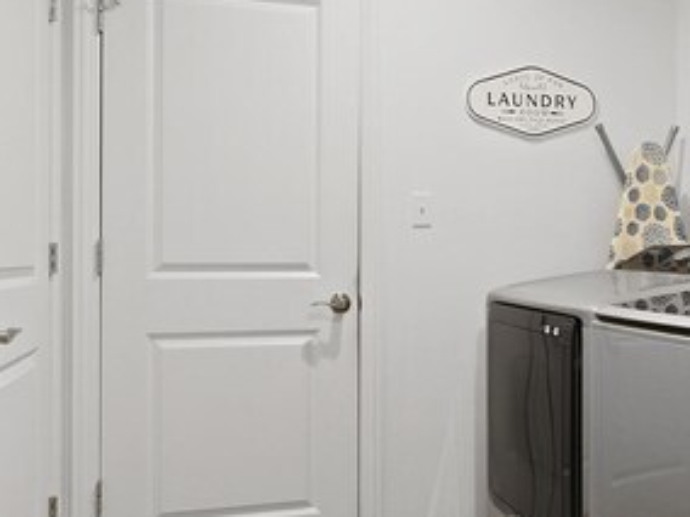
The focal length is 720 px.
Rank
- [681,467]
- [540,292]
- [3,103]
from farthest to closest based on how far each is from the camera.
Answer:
[540,292] > [3,103] > [681,467]

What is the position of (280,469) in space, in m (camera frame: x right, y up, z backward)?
(-0.20, -0.69, -2.41)

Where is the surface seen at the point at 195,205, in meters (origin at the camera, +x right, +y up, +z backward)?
(-0.46, 0.17, -2.37)

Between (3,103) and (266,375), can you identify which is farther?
(266,375)

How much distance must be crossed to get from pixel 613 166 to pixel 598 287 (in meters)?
0.80

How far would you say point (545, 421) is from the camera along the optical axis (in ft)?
6.42

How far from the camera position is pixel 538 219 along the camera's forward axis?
259 cm

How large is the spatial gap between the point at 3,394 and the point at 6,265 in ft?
0.96

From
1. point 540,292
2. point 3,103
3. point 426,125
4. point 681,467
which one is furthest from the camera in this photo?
point 426,125

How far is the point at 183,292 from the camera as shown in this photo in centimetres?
236

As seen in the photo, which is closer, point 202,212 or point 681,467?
point 681,467

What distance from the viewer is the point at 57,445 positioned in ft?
7.39

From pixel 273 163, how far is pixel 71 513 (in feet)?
4.04

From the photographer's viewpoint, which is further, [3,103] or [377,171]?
[377,171]

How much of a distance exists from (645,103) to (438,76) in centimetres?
84

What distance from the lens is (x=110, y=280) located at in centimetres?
233

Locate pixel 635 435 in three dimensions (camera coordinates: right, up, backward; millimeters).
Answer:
(626, -381, -1498)

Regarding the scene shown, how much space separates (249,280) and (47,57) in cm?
87

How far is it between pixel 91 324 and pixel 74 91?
2.32ft

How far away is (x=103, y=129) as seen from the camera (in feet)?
7.58

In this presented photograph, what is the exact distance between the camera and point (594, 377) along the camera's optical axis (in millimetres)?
1699

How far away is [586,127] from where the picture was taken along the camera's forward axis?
262cm

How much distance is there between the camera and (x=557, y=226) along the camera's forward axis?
102 inches
